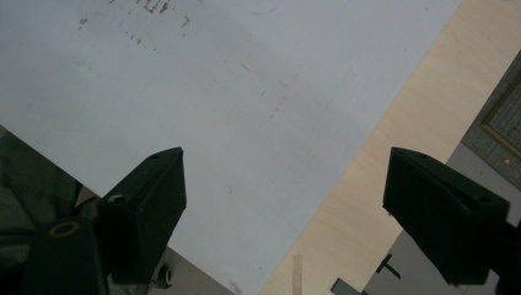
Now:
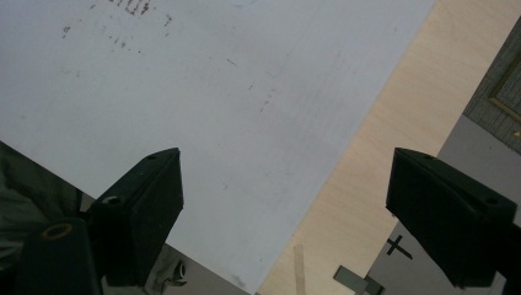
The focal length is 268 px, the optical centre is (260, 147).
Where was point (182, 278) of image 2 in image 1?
[167, 282]
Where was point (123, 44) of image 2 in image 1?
[139, 41]
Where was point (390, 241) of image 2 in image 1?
[379, 259]
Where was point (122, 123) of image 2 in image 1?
[130, 119]
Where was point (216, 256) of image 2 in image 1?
[215, 260]
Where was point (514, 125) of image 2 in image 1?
[504, 153]
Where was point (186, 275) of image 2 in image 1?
[171, 280]
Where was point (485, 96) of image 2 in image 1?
[478, 122]
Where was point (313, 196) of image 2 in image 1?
[317, 205]
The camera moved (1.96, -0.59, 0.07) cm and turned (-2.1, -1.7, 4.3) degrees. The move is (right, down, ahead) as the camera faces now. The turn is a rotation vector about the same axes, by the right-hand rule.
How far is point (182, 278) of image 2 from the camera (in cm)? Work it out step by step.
In image 1: (167, 282)
Lens distortion: small
With the camera's turn undone = (167, 282) rotated by (2.1, 1.7, -4.3) degrees = (187, 275)
Shift in x = 187 - 182 = 5 px, too small to triangulate
Depth ≈ 107.5 cm
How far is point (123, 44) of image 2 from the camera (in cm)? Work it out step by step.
In image 1: (139, 41)
Lens distortion: small
With the camera's turn undone = (139, 41) rotated by (2.1, 1.7, -4.3) degrees = (139, 40)
Shift in x = 139 - 123 = 16 px
Pixels from centre = 139 - 260 = -121 px
Depth = (focal length · move right - pixels from centre · move ahead) / shift = (268 · 1.96 - (-121) · 0.07) / 16 = (525.28 - (-8.47)) / 16 = 533.75 / 16 = 33.4 cm
